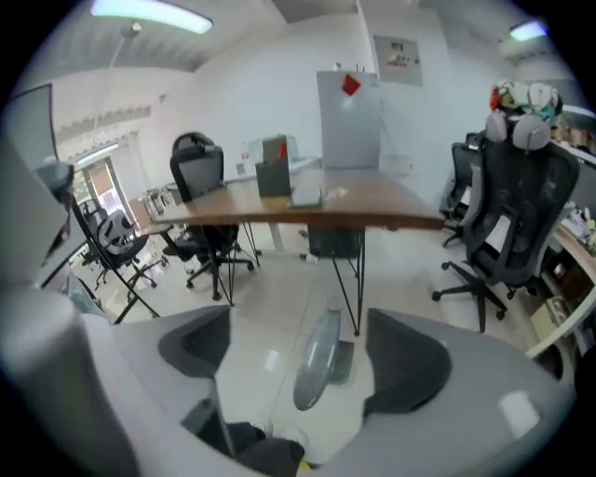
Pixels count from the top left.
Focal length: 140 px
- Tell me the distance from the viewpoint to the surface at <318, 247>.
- approximately 1.235 m
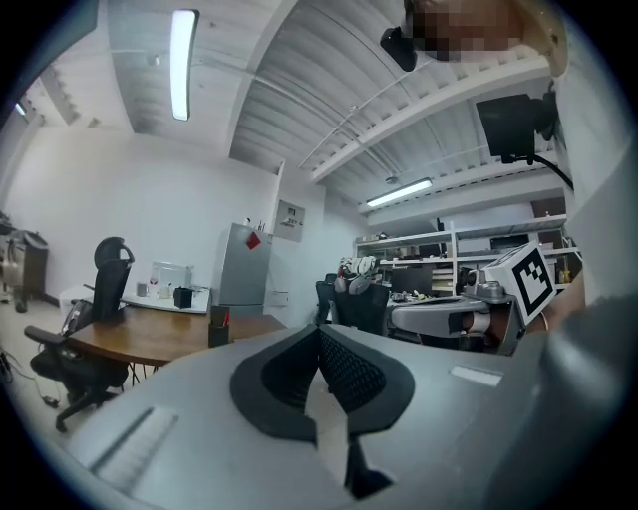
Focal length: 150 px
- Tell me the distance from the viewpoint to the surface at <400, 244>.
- approximately 2.912 m
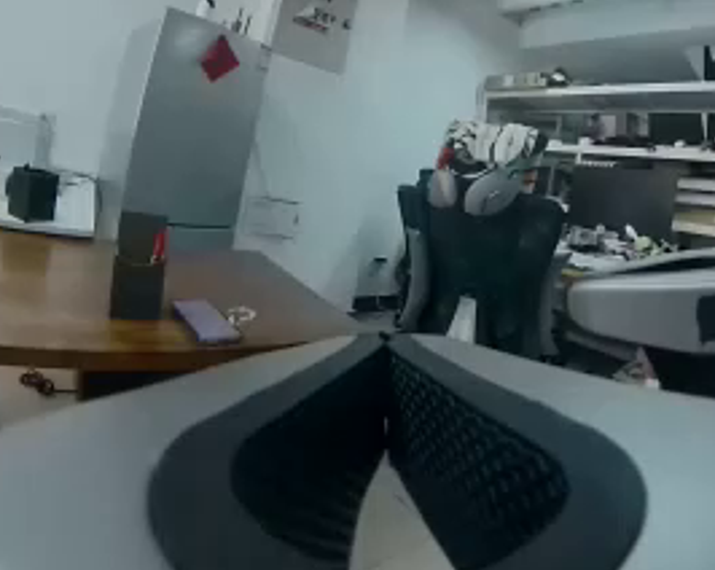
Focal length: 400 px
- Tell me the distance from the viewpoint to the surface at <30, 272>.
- approximately 0.671 m
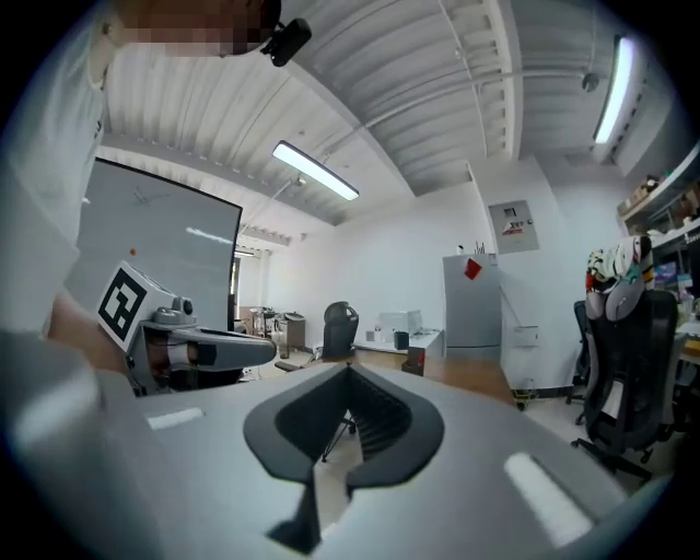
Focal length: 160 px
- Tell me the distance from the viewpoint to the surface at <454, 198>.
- approximately 1.965 m
